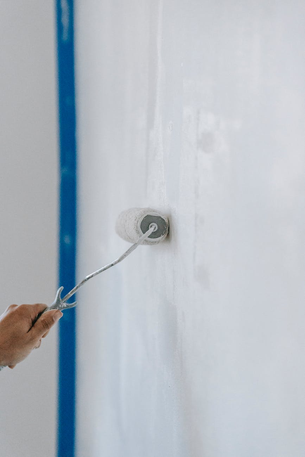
Tell me how far it is between the metal roller rod @ (112, 263) and the paint roller @ (131, 232). A rough figure will do.

Just about 5 centimetres.

